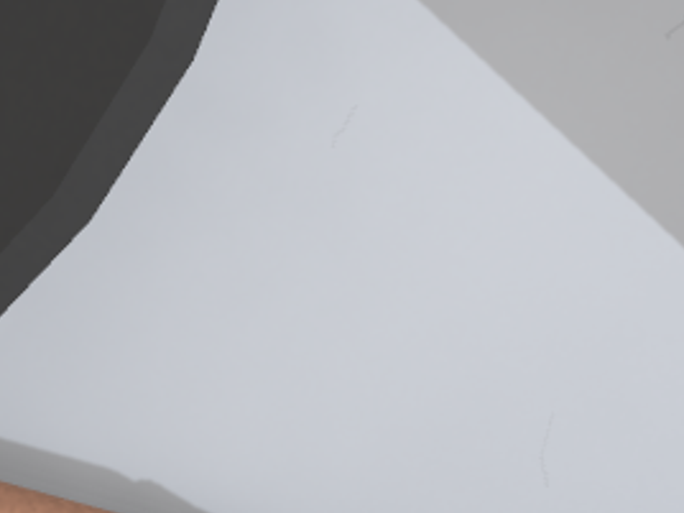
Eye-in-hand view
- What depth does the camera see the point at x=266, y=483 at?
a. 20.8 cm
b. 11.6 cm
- b.
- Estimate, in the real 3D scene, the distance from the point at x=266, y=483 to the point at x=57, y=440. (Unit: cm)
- 2.1 cm
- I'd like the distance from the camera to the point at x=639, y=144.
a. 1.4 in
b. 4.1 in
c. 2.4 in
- b.
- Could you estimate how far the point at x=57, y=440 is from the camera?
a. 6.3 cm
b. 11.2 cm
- b.
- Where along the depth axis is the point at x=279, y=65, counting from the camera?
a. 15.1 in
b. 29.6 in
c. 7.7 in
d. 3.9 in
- d.
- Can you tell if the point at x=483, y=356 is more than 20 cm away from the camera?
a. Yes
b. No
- b.
